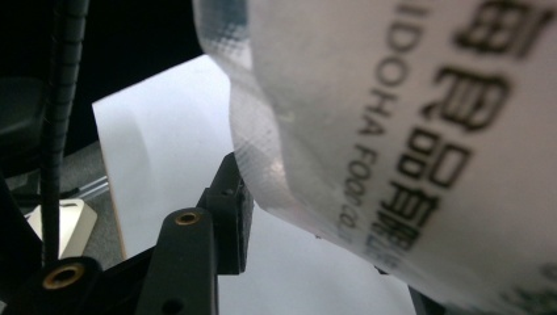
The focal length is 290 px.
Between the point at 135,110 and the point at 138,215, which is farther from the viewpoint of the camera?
the point at 135,110

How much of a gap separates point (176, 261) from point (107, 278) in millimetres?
18

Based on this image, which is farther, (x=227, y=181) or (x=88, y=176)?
(x=88, y=176)

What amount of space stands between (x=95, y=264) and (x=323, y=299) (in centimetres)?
14.4

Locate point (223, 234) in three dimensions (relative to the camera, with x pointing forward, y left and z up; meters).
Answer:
(0.080, 0.015, -0.022)

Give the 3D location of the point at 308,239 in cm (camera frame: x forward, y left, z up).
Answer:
(19.8, -2.1, -5.7)

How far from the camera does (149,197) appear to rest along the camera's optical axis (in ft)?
0.805

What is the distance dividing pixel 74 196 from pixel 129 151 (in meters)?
1.102

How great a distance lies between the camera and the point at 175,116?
303 mm

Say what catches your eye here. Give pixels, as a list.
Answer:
- printed bag (407, 131)

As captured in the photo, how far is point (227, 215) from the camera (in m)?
0.080

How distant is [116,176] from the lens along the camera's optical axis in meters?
0.267

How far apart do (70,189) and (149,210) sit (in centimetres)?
119.8

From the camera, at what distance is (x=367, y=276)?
177 millimetres

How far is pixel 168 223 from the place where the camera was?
0.237ft

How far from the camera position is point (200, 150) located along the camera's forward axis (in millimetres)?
268

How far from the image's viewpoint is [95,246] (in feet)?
3.362

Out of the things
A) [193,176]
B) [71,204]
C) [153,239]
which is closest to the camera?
[153,239]
